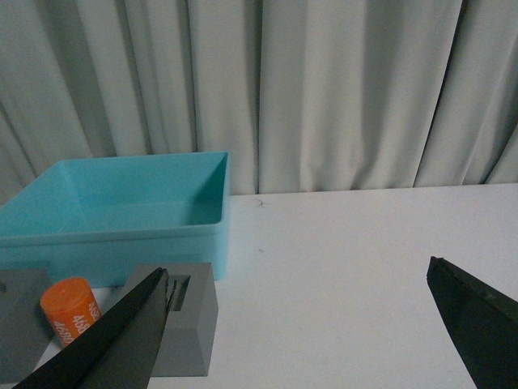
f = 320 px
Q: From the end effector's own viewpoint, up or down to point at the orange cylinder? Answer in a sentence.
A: The gripper should go down.
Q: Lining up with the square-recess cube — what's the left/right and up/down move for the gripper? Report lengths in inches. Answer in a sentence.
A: That's 2.9 inches to the left and 7.1 inches down.
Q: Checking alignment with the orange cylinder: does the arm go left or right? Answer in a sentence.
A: I'd say left.
